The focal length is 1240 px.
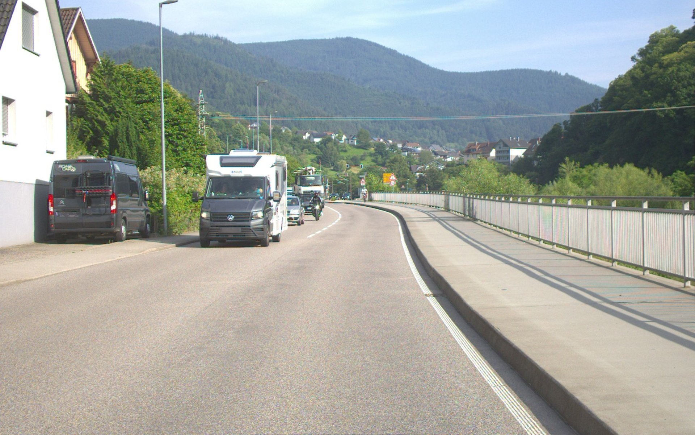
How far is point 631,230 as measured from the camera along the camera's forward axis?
20.6 meters

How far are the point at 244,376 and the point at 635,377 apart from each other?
3.31 metres

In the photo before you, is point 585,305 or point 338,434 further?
point 585,305

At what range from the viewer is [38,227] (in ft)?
117

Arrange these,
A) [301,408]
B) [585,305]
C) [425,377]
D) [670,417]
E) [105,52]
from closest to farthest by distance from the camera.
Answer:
[670,417] < [301,408] < [425,377] < [585,305] < [105,52]

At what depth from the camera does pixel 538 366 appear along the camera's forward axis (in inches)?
403

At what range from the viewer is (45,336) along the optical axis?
44.0ft

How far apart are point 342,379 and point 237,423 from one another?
7.51ft

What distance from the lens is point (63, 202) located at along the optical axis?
36096 mm

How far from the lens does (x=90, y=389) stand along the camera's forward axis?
974cm

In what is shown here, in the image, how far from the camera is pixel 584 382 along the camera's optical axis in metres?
9.05

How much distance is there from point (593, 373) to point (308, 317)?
263 inches

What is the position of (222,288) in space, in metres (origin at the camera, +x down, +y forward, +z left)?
(1.20, 19.98, 1.99)

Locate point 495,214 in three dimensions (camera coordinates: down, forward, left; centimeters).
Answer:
(6, 4902, -596)

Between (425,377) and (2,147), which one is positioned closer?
(425,377)

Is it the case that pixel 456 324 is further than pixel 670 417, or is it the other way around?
pixel 456 324

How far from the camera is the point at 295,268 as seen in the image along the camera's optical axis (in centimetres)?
2547

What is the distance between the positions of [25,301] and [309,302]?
405 centimetres

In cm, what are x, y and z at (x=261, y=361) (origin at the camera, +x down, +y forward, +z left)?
(137, 1151, 78)

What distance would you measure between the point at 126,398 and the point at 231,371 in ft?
5.06

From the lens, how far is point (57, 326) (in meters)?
14.5

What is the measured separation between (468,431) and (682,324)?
4.95 m

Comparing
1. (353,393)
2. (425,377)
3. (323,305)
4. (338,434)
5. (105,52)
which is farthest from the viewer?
(105,52)
